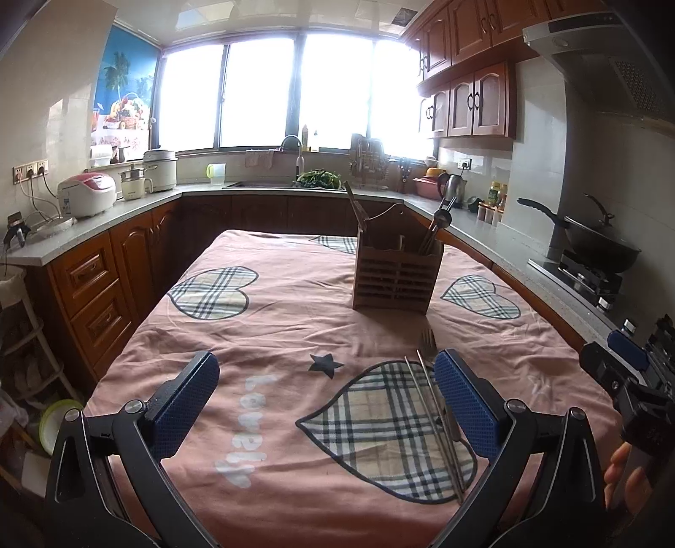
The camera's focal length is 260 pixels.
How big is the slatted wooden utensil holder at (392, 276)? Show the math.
Actual size ≈ 18.7 cm
Edges: (394, 308), (403, 206)
Size in pixels = √((403 − 394)² + (308 − 206)²) = 102 px
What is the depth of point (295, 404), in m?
0.266
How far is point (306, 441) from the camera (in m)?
0.223
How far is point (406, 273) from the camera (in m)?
0.430
